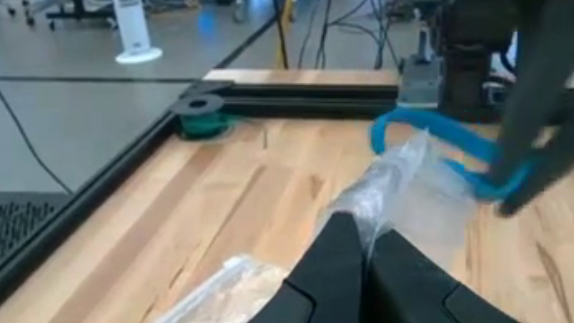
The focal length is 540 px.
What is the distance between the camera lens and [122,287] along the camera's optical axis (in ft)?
1.463

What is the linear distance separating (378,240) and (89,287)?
0.410m

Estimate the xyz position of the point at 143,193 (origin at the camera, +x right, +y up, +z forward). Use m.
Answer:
(-0.150, -0.034, 0.576)

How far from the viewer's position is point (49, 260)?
0.488 meters

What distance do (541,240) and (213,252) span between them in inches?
11.00

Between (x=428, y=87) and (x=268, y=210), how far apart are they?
11.77 inches

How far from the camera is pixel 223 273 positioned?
1.461ft

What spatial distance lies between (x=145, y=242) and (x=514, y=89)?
16.58 inches

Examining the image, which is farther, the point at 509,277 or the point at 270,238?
the point at 270,238

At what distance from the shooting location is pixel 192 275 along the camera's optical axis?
45.2cm

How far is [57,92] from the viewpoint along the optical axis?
308.4 cm

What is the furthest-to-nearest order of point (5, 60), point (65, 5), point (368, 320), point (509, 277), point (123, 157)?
point (65, 5) → point (5, 60) → point (123, 157) → point (509, 277) → point (368, 320)

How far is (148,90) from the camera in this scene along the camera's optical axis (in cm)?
297.7

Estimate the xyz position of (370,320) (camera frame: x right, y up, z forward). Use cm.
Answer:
(1.3, -2.5, 8.5)

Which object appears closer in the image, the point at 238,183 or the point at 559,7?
the point at 559,7

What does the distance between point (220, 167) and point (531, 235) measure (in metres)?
0.330

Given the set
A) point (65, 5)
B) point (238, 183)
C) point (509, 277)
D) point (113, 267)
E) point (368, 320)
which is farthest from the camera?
point (65, 5)

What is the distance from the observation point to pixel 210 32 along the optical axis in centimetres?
391.7

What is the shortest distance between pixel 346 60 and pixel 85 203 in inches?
87.38

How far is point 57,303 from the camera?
43.8cm

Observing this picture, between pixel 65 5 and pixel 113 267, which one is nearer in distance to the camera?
pixel 113 267

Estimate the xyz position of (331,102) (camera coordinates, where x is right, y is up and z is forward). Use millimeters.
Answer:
(59, 77, 700)

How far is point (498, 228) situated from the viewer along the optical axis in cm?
46.3
